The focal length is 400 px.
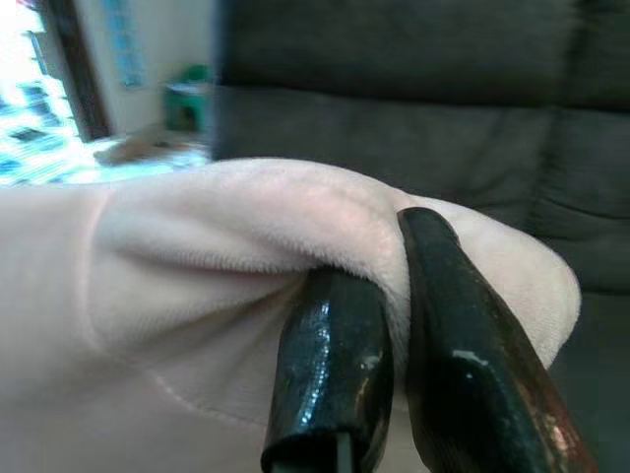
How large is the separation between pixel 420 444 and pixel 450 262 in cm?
3.1

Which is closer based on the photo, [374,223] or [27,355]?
[374,223]

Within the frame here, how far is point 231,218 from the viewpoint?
2.92 inches

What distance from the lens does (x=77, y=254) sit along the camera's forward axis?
0.098m

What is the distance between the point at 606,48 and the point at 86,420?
88.2 cm

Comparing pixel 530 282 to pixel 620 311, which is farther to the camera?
pixel 620 311

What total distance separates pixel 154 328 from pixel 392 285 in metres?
0.053

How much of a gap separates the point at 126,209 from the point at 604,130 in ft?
2.824

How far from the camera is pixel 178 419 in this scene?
0.317 ft

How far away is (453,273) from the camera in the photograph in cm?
6.3

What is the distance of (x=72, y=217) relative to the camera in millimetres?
104

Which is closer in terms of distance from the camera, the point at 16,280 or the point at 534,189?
the point at 16,280

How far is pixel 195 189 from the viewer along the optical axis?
82mm

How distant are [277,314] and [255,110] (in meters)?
0.770

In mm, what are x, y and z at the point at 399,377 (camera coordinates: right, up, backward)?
(15, -26, -68)

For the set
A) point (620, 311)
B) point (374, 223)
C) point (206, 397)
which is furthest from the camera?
point (620, 311)

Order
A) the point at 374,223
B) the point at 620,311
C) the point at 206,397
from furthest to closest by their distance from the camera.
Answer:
1. the point at 620,311
2. the point at 206,397
3. the point at 374,223

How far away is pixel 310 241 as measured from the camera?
6.7 cm

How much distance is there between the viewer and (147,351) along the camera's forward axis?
0.290 ft

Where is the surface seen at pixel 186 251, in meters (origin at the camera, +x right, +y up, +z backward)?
(-0.025, -0.004, -0.078)

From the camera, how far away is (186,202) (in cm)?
8.2

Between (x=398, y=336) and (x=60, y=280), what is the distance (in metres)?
0.082

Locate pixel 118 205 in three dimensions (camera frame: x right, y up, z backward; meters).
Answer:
(-0.047, 0.006, -0.097)
